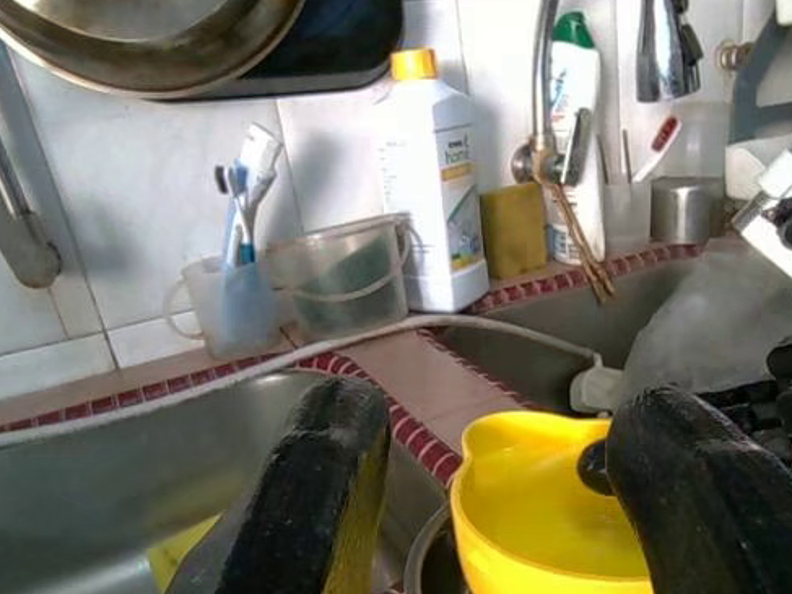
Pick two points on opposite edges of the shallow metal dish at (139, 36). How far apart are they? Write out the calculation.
Real size ≈ 20.1 cm
Edges: (0, 36), (282, 36)
Size in pixels = 282 - 0 = 282 px
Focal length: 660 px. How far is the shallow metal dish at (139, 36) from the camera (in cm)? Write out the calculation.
Distance = focal length × real size / size in pixels = 660 × 20.1 / 282 = 47.0 cm
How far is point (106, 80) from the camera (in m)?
0.496
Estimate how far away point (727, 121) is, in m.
0.760
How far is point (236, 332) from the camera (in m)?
0.568
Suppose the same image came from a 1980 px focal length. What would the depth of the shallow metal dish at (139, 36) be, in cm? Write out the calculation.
Distance = focal length × real size / size in pixels = 1980 × 20.1 / 282 = 141.1 cm
